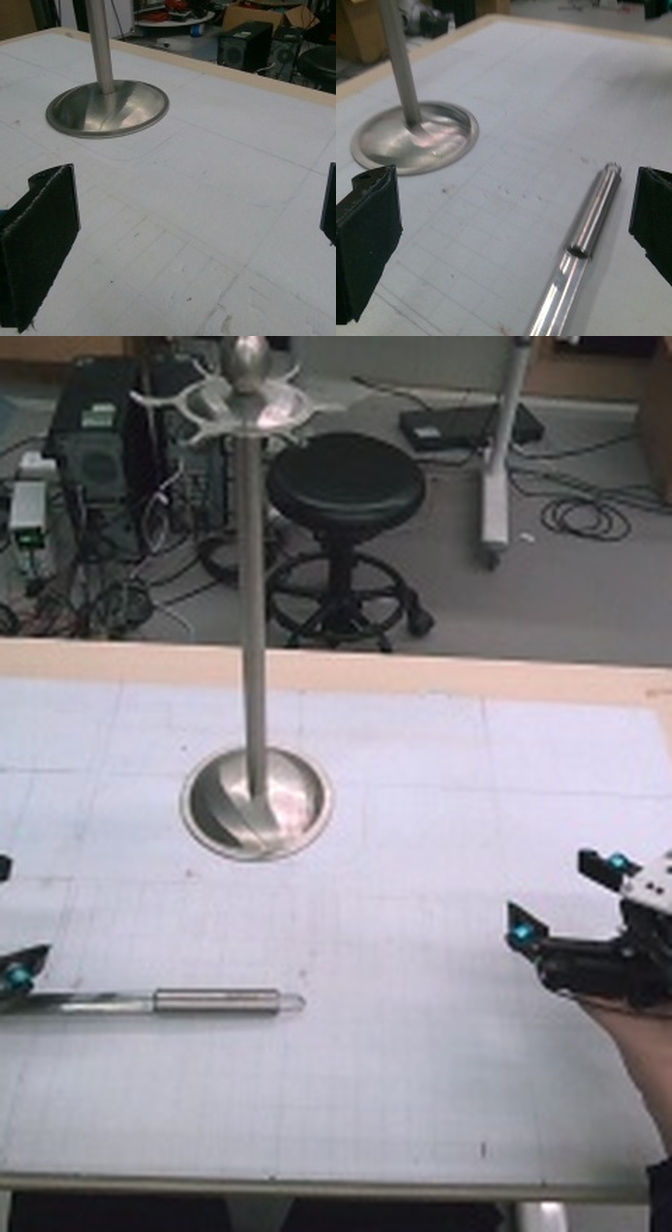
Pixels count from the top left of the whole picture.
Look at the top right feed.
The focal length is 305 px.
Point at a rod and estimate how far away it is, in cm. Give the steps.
Location: (583, 234)
Endpoints: (567, 247), (589, 257)
Size in the image = √((589 - 567)² + (257 - 247)²) = 24 px
True size ≈ 1.8 cm
Distance = focal length × true size / size in the image = 305 × 1.8 / 24 = 22.9 cm
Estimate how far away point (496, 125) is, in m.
0.370
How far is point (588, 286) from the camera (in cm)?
21.2
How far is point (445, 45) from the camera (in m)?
0.584
